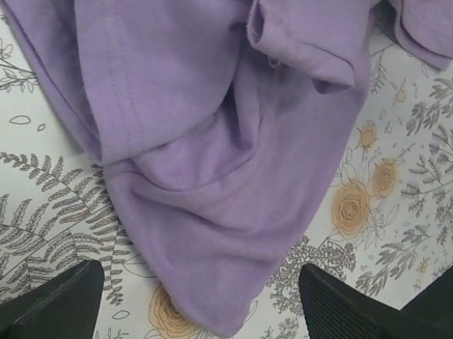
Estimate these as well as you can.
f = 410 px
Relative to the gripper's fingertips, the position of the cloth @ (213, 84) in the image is higher.
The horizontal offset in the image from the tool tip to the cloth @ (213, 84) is 0.006 meters right.
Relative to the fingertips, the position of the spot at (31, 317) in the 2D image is lower.
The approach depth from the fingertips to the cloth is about 0.085 meters.
